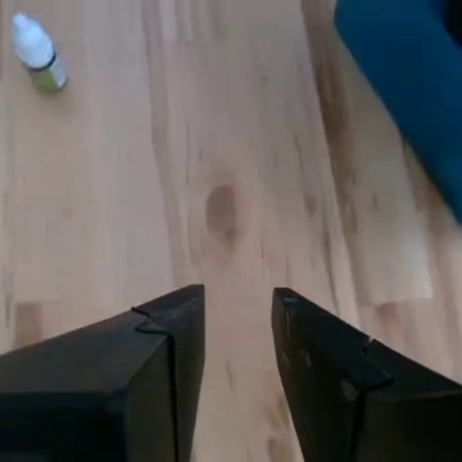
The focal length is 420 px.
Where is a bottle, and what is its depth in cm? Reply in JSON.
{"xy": [37, 55], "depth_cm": 20.8}
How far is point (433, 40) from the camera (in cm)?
18.6
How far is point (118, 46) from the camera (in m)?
0.246
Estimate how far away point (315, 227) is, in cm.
22.8
